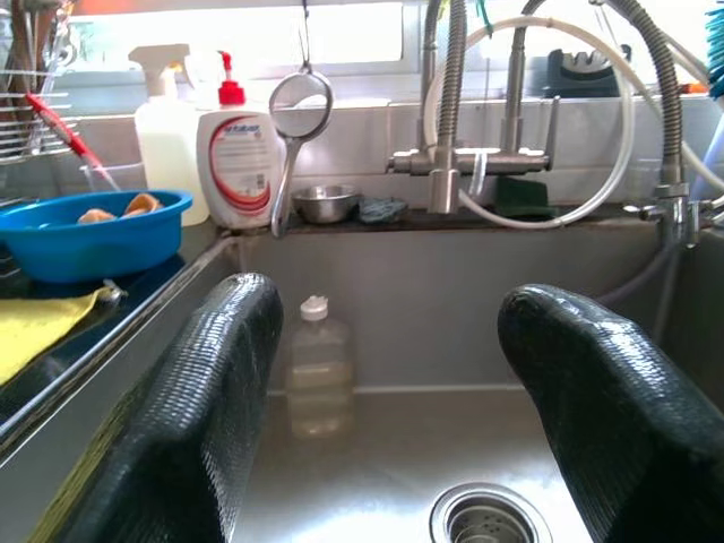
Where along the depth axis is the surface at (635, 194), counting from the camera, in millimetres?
roughly 538 mm
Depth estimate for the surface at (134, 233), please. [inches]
roughly 14.4 in
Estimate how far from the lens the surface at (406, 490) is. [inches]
roughly 17.9 in
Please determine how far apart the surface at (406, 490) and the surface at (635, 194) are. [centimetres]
roughly 42.9 cm
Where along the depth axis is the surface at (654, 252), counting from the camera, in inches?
roughly 20.6 in
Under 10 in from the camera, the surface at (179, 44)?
no
